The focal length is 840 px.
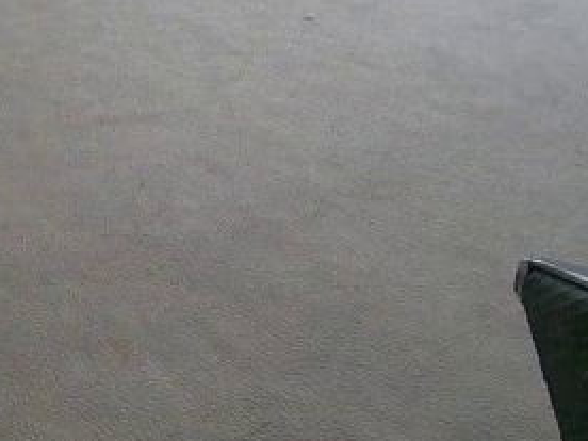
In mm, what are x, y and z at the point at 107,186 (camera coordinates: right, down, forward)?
(-32, -6, 145)

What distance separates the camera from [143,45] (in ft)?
0.587

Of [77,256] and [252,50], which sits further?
[252,50]

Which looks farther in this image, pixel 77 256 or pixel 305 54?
pixel 305 54

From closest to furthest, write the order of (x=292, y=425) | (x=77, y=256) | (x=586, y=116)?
(x=292, y=425) < (x=77, y=256) < (x=586, y=116)

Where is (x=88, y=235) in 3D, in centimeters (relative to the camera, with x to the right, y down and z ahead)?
(-3.4, 0.3, 13.7)

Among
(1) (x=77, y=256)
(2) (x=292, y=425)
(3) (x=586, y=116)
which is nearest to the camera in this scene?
(2) (x=292, y=425)

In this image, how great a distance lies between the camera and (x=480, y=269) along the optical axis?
0.134 meters

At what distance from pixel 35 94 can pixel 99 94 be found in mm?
13

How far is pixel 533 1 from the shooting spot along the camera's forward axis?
0.194m

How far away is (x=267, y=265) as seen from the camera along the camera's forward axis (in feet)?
0.437

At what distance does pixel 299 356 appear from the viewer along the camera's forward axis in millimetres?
121

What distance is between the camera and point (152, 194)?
144mm

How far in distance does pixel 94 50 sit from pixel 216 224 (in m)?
0.061

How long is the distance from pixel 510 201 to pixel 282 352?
0.161 feet

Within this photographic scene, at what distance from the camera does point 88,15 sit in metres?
0.188

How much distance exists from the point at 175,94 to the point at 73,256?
0.154 ft

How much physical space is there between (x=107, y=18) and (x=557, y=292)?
12.3cm

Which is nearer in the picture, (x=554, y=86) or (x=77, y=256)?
(x=77, y=256)

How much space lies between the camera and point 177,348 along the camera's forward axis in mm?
121

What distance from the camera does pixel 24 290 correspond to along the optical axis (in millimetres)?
127

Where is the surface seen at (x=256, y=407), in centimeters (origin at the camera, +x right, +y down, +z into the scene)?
(-0.5, 2.5, 11.4)

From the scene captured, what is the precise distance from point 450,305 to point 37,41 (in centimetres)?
10.7
